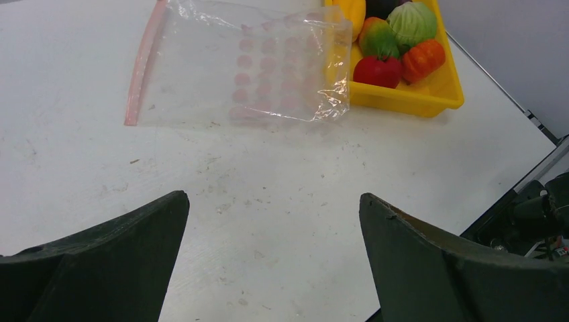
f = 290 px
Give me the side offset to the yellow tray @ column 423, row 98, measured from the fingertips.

Right: 23.4 centimetres

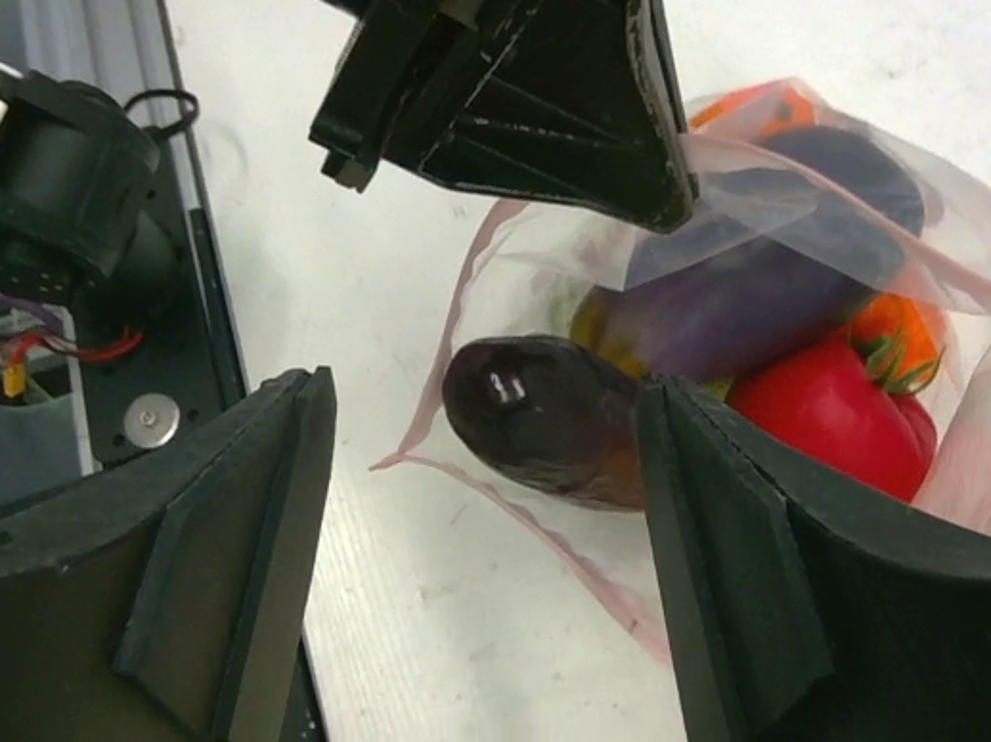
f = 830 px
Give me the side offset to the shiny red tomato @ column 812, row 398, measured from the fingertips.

Right: 11.5 centimetres

